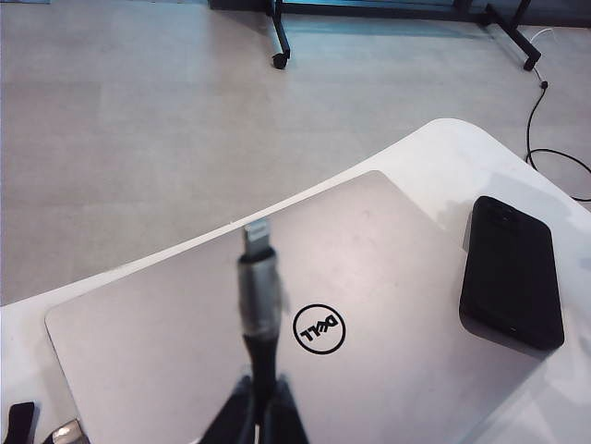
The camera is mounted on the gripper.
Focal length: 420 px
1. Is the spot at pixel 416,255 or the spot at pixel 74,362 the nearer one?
That would be the spot at pixel 74,362.
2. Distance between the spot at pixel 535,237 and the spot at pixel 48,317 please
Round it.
0.43 m
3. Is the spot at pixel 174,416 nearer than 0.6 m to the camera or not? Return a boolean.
true
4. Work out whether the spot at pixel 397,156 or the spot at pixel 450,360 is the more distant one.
The spot at pixel 397,156, by depth.
